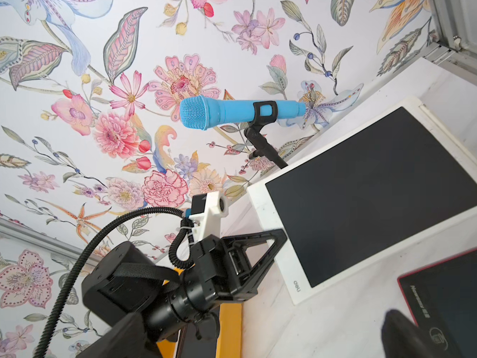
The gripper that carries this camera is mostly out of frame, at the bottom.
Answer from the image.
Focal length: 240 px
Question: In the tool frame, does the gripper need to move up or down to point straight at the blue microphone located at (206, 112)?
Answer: up

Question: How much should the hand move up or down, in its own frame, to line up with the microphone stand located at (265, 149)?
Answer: down: 3.8 centimeters

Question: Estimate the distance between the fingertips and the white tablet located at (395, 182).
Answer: 24.2 centimeters

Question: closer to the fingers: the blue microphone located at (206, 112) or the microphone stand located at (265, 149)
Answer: the blue microphone

